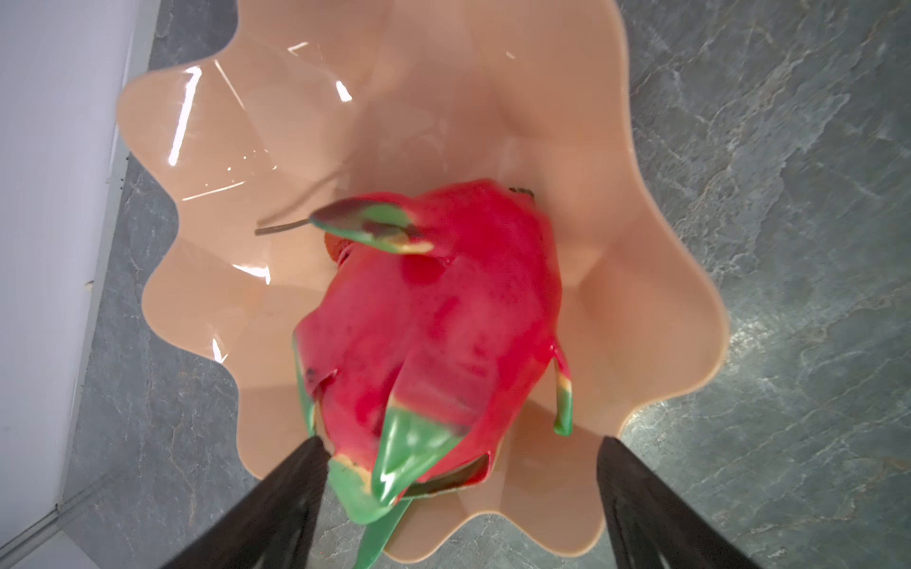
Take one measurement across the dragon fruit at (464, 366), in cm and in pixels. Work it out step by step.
Real span ≈ 8.8 cm
Opposite edges: (300, 390), (562, 353)
Span in the image = sqrt((562 - 300)^2 + (390 - 353)^2) = 265 px
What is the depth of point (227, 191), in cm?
16.6
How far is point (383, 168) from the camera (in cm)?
16.1
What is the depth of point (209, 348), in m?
0.185
